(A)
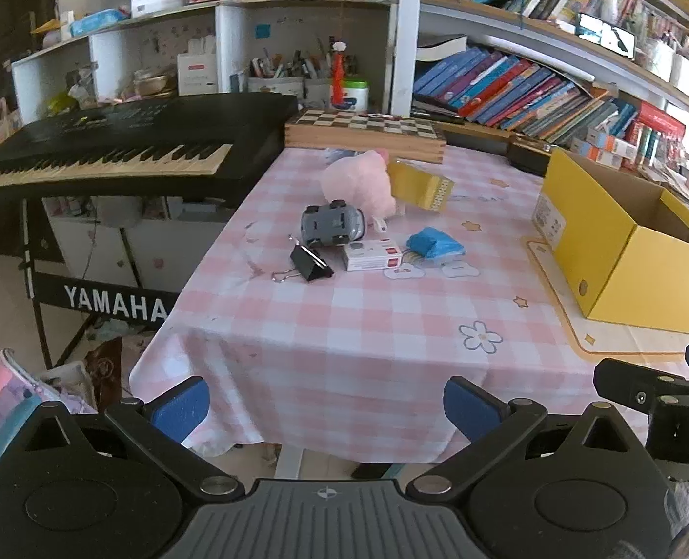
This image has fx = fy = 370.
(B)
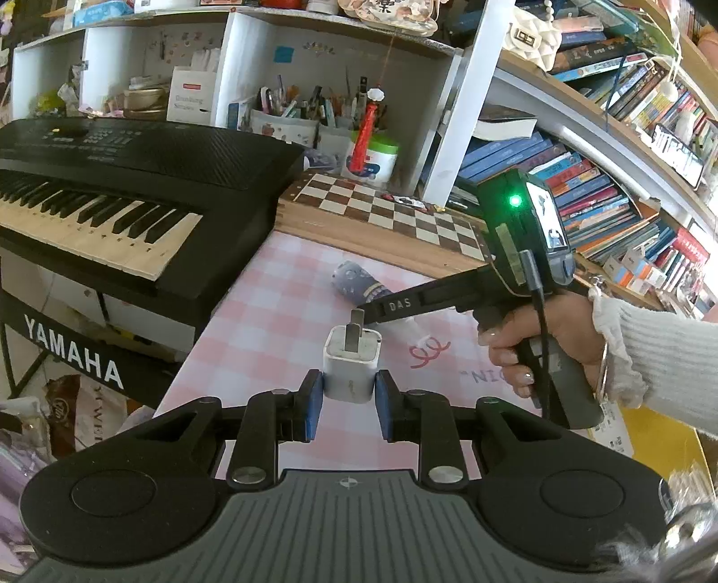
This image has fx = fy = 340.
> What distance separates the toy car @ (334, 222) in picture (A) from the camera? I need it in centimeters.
The toy car @ (334, 222) in picture (A) has a depth from the camera of 34.2 cm.
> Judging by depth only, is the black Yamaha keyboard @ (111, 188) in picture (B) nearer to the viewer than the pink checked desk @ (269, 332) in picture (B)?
no
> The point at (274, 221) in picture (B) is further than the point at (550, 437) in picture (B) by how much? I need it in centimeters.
The difference in camera distance, the point at (274, 221) in picture (B) minus the point at (550, 437) in picture (B), is 34.4 cm.
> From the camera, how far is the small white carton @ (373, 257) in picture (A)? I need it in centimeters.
The camera sees the small white carton @ (373, 257) in picture (A) at a depth of 34.6 cm.
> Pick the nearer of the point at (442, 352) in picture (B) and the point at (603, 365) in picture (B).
Out of the point at (442, 352) in picture (B) and the point at (603, 365) in picture (B), closest to the camera is the point at (603, 365) in picture (B).
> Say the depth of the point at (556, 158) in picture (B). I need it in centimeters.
Seen from the camera, the point at (556, 158) in picture (B) lies at a depth of 49.1 cm.
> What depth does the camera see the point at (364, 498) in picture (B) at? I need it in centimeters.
By my estimate, the point at (364, 498) in picture (B) is 5.4 cm from the camera.
